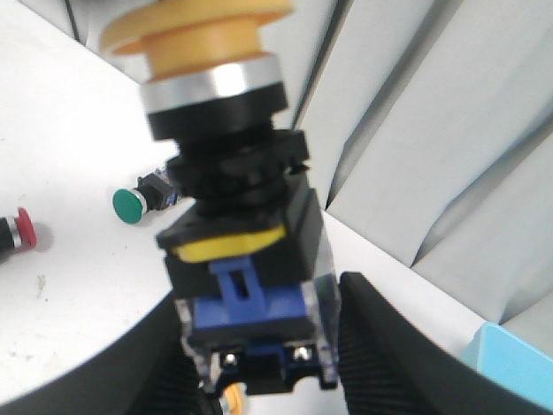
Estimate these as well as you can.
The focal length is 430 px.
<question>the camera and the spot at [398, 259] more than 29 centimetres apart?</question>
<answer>Yep.</answer>
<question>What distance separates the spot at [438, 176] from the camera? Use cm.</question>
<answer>Roughly 45.0 centimetres.</answer>
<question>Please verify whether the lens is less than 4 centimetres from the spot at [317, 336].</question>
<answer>Nope.</answer>
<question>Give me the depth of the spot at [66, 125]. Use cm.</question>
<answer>Roughly 53.2 centimetres.</answer>
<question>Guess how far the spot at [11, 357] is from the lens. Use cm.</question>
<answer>Roughly 33.3 centimetres.</answer>
